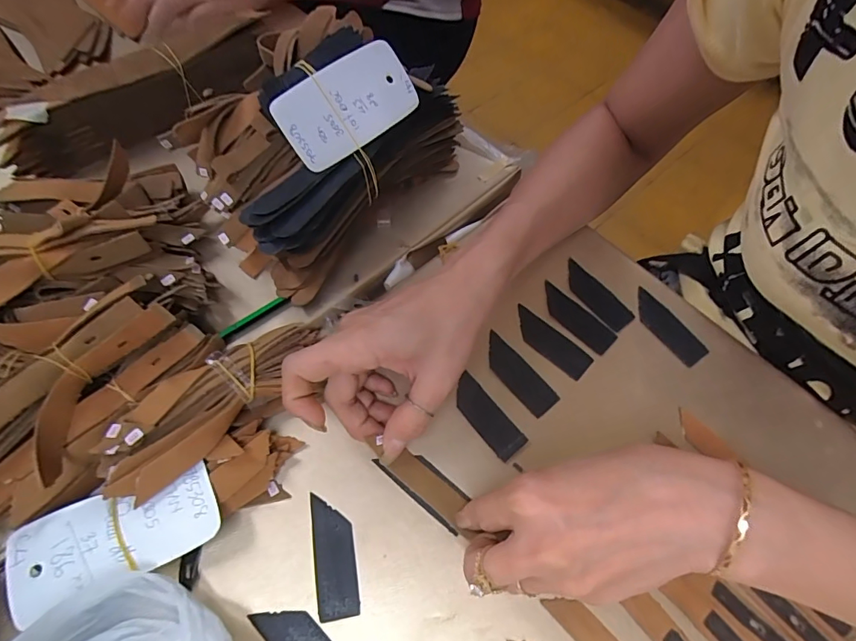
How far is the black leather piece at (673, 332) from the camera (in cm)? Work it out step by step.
Opposite edges: (638, 289), (705, 356)
Real size ≈ 7.1 cm
Apparent size = √((705 − 638)² + (356 − 289)²) = 95 px
Focal length ≈ 460 px
Depth = focal length × real size ÷ apparent size = 460 × 7.1 ÷ 95 = 34.4 cm
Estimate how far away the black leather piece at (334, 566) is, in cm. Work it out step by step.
Opposite edges: (317, 496), (329, 622)
Real size ≈ 7.3 cm
Apparent size = √((329 − 317)² + (622 − 496)²) = 127 px
Depth = focal length × real size ÷ apparent size = 460 × 7.3 ÷ 127 = 26.4 cm
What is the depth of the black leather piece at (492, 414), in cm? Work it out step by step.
Opposite edges: (459, 382), (519, 450)
Real size ≈ 6.0 cm
Apparent size = √((519 − 459)² + (450 − 382)²) = 91 px
Depth = focal length × real size ÷ apparent size = 460 × 6.0 ÷ 91 = 30.3 cm
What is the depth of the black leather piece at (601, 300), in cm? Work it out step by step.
Opposite edges: (567, 263), (631, 321)
Real size ≈ 6.7 cm
Apparent size = √((631 − 567)² + (321 − 263)²) = 86 px
Depth = focal length × real size ÷ apparent size = 460 × 6.7 ÷ 86 = 35.8 cm
